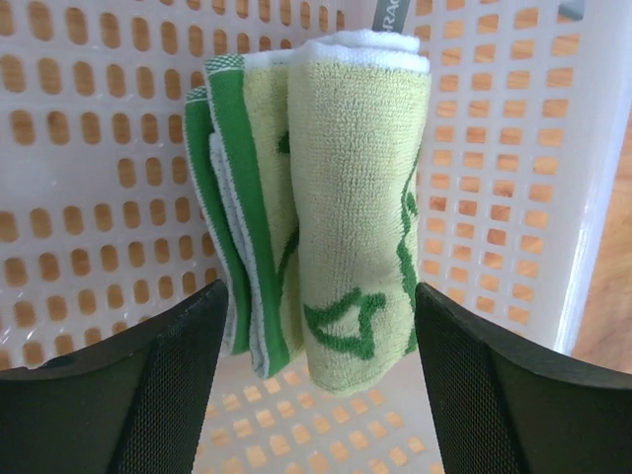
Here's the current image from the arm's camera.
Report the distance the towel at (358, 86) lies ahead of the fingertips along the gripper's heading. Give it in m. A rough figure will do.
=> 0.04
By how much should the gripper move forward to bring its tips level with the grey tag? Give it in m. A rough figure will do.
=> 0.08
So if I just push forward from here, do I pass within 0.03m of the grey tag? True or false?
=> False.
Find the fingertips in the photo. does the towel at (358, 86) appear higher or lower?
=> Higher.
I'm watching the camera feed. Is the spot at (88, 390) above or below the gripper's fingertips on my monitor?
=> Below.
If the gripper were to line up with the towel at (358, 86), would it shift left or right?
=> right
